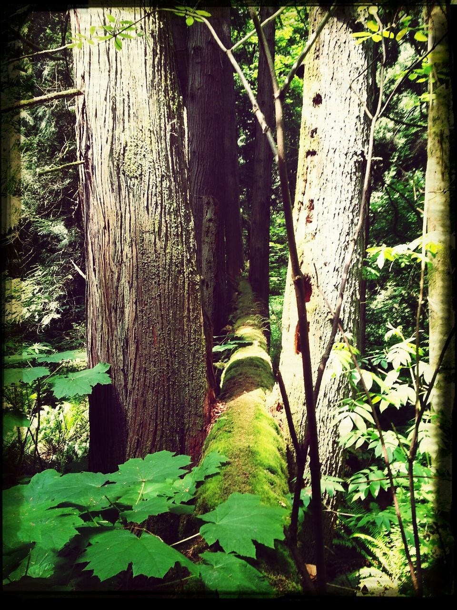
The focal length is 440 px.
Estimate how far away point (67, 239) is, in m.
3.406
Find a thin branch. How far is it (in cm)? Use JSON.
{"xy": [300, 322], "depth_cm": 138.2}
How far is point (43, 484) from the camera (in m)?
1.895
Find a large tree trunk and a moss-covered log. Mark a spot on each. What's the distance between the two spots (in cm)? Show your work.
Large tree trunk: pixel (327, 219), depth ≈ 278.9 cm
Moss-covered log: pixel (247, 418), depth ≈ 257.6 cm
Offset across the image ≈ 132.2 cm
Depth offset = 278.9 − 257.6 = 21.3 cm
Distance = √(offset across the image² + depth offset²) = √(132.2² + 21.3²) = 133.9 cm
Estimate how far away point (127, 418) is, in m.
2.568
